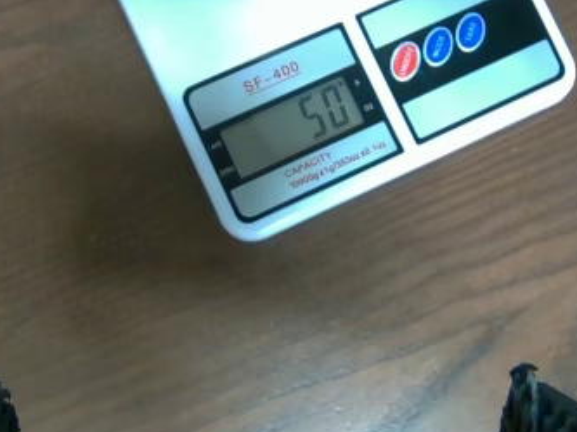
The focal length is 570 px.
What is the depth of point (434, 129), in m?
0.214
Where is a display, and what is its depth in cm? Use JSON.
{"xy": [316, 117], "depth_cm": 21.2}
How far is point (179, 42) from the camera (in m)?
0.213
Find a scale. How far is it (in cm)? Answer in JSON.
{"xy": [347, 32], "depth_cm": 21.6}
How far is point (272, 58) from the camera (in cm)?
21.4
